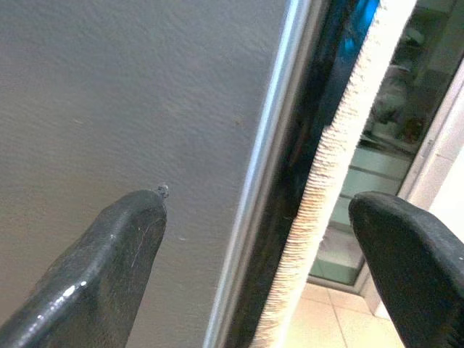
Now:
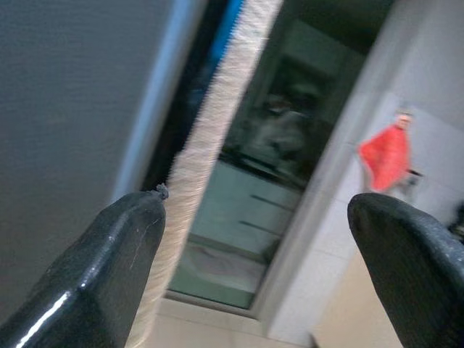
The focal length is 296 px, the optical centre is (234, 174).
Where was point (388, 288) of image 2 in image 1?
on the gripper
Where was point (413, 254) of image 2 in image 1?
on the gripper
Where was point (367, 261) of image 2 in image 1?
on the gripper
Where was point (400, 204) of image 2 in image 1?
on the gripper
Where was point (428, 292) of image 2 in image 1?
on the gripper
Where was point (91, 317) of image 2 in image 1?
on the gripper
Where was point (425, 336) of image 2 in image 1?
on the gripper
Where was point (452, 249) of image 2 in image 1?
on the gripper
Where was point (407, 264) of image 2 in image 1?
on the gripper
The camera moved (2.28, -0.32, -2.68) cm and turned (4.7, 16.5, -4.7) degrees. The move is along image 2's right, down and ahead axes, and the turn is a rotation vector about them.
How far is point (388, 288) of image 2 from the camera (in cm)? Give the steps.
Match in image 1: it moves with the camera, so can't triangulate
Depth by eye ≈ 7.8 cm
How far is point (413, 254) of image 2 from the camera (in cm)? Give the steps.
Match in image 1: it moves with the camera, so can't triangulate
Depth by eye ≈ 6.7 cm
